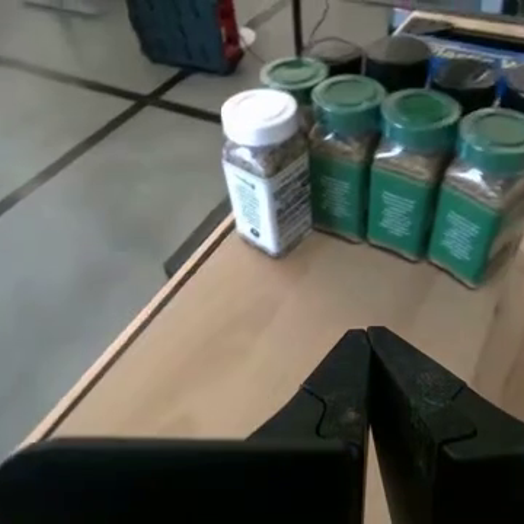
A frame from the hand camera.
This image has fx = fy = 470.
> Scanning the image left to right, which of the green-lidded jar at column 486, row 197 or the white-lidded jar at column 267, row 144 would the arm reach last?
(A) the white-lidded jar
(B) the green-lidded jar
(B)
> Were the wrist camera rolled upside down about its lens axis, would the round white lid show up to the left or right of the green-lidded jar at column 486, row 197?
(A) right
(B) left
(A)
